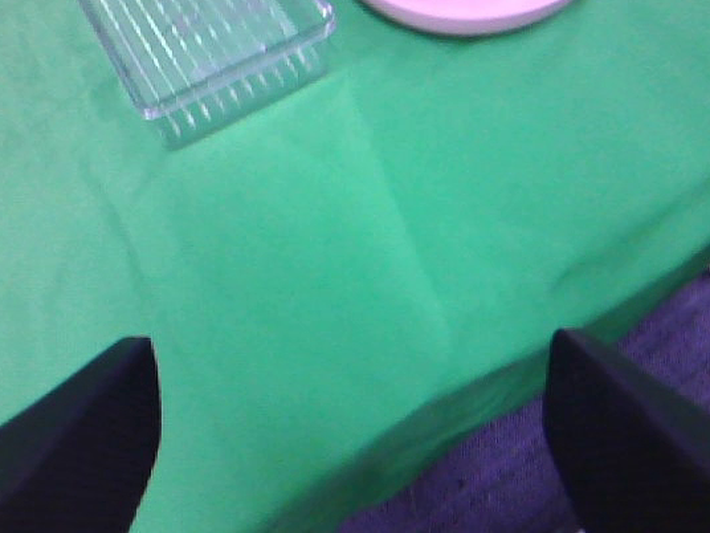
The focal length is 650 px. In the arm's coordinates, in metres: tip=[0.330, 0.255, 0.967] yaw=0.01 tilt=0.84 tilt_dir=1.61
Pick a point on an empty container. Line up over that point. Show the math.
Empty container: at (186, 11)
Spot straight below the gripper: (353, 490)
Offset right in the picture: about -0.121 m
Offset up in the picture: about 0.318 m
Picture right, in the arm's axes = (cos(yaw), sin(yaw)) = (cos(0.01), sin(0.01)) = (1.000, 0.010)
Picture up, in the arm's axes = (-sin(yaw), cos(yaw)) = (-0.010, 1.000)
Move = offset right * picture right + offset up * picture up = -0.121 * (1.000, 0.010) + 0.318 * (-0.010, 1.000) = (-0.124, 0.317) m
Goal = tip + move = (0.330, 0.255) + (-0.124, 0.317) = (0.206, 0.572) m
Length of the move = sqrt((-0.124)^2 + 0.317^2) = 0.340 m
Lined up before the move (within 0.02 m)? 0.340 >= 0.02, so no
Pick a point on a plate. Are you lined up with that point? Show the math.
Plate: at (460, 11)
Spot straight below the gripper: (353, 490)
Offset right in the picture: about 0.076 m
Offset up in the picture: about 0.307 m
Picture right, in the arm's axes = (cos(yaw), sin(yaw)) = (cos(0.01), sin(0.01)) = (1.000, 0.010)
Picture up, in the arm's axes = (-sin(yaw), cos(yaw)) = (-0.010, 1.000)
Move = offset right * picture right + offset up * picture up = 0.076 * (1.000, 0.010) + 0.307 * (-0.010, 1.000) = (0.073, 0.308) m
Goal = tip + move = (0.330, 0.255) + (0.073, 0.308) = (0.403, 0.563) m
Length of the move = sqrt(0.073^2 + 0.308^2) = 0.317 m
Lined up (within 0.02 m)? 0.317 >= 0.02, so no
